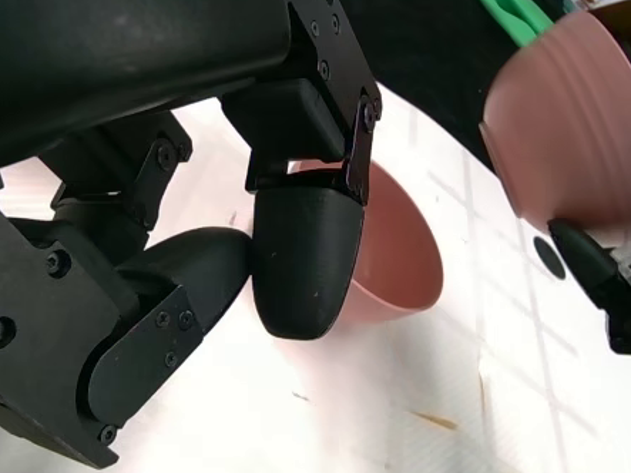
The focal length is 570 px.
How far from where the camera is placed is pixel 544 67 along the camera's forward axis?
252 mm

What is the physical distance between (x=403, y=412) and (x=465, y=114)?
2.122ft

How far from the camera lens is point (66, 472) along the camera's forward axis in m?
0.203

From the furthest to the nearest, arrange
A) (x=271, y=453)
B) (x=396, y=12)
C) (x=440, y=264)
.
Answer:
(x=396, y=12) > (x=440, y=264) > (x=271, y=453)

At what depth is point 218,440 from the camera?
9.90 inches

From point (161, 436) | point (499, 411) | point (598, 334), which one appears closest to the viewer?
point (161, 436)

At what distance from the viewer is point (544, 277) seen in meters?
0.617

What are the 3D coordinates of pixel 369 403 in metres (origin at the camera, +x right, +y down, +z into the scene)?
(0.031, 0.095, 0.329)

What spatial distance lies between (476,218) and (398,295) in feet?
0.813

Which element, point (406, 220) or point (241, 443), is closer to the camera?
point (241, 443)

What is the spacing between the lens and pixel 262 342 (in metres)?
0.300

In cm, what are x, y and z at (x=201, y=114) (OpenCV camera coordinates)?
(-7.7, -8.2, 37.4)

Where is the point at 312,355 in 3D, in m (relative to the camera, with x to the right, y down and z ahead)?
(-0.002, 0.066, 0.318)

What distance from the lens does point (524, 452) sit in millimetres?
407

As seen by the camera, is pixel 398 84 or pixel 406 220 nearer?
pixel 406 220

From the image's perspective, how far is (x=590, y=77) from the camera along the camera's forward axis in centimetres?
23.5

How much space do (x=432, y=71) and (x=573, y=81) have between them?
2.114 feet

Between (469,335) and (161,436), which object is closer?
(161,436)

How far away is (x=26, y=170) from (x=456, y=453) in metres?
0.294

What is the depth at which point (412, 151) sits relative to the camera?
0.568m

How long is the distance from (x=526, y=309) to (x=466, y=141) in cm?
43.9

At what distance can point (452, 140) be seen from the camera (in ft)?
2.178

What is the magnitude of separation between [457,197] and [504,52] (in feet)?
1.176
